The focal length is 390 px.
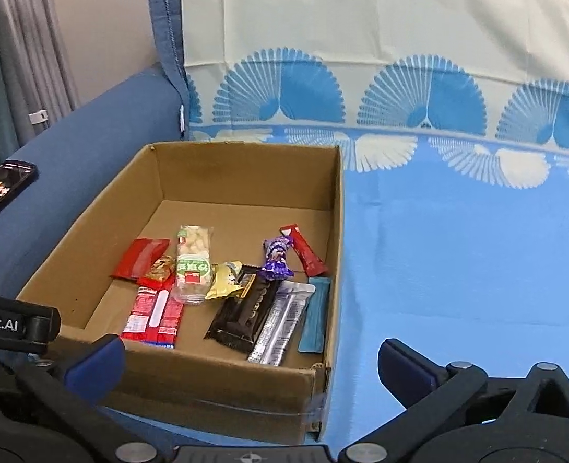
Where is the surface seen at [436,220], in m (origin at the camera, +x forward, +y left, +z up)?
(0.580, -0.237, 0.018)

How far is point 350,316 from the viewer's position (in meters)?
0.447

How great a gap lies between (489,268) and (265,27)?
1.981 ft

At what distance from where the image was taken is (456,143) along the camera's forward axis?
0.745 m

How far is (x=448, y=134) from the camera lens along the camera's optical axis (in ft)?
2.469

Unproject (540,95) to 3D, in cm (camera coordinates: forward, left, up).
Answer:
(66.4, -54.7, 29.1)

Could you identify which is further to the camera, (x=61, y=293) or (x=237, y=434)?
(x=61, y=293)

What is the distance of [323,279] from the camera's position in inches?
17.57

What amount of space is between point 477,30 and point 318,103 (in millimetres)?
374

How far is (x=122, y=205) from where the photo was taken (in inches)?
19.13

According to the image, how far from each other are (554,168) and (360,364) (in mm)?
641

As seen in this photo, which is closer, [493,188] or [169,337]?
[169,337]

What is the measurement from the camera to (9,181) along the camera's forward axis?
1.325 feet

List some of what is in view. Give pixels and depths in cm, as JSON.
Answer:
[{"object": "dark chocolate bar", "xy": [243, 315], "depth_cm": 38.8}, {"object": "long red-and-white stick", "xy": [154, 315], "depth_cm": 40.0}, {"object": "blue strip", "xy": [316, 315], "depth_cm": 40.1}, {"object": "blue patterned cloth", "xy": [491, 264], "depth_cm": 49.7}, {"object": "red pouch", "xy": [140, 258], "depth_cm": 47.1}, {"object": "open cardboard box", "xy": [89, 258], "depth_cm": 41.4}]

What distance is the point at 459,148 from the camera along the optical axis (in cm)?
73.7

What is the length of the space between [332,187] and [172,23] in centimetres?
53.4

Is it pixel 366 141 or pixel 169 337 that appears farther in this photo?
pixel 366 141

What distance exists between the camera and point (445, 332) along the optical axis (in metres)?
0.416
